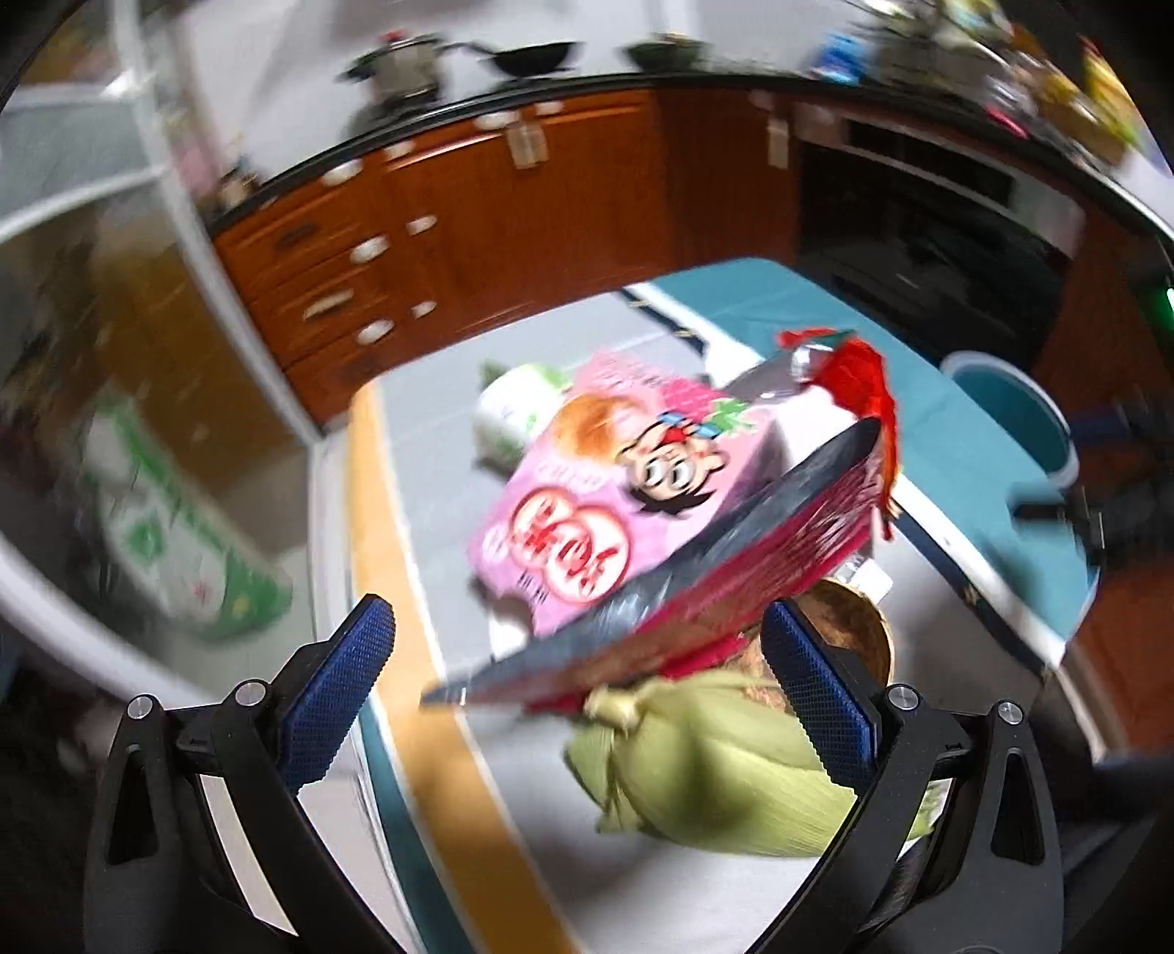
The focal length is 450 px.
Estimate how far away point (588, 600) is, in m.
0.208
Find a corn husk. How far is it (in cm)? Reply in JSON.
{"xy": [690, 763], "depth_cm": 14.5}
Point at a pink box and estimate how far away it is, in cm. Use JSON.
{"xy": [646, 452], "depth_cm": 22.0}
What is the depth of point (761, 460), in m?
0.194
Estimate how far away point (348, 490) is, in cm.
37.9
